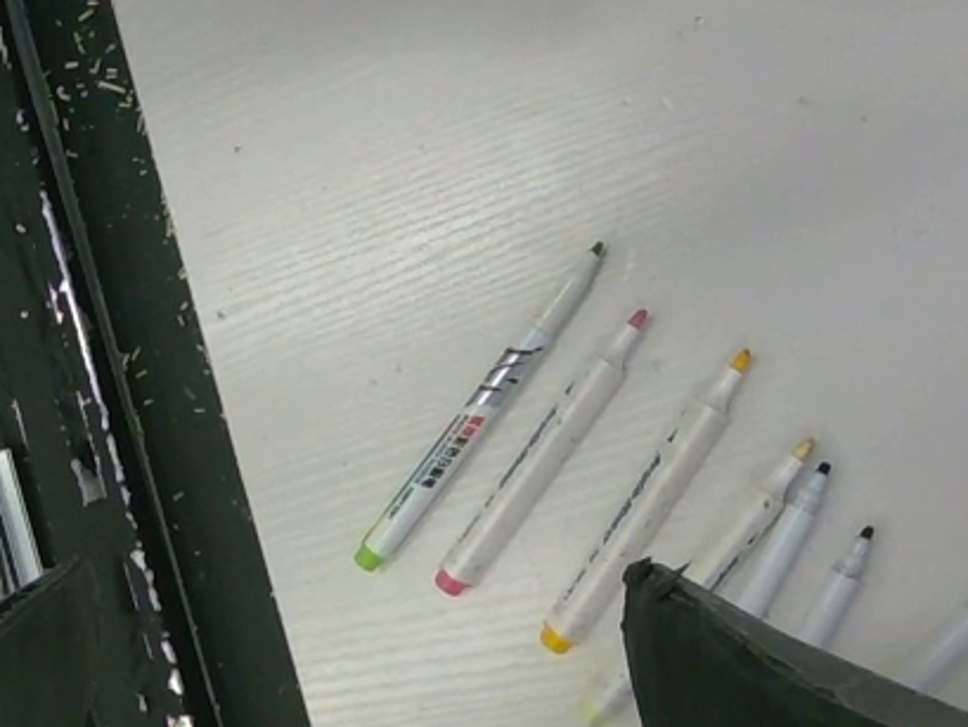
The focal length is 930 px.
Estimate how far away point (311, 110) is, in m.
0.32
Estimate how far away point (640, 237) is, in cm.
29.1
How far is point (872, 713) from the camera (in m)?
0.09
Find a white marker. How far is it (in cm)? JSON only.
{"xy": [564, 427], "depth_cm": 29.2}
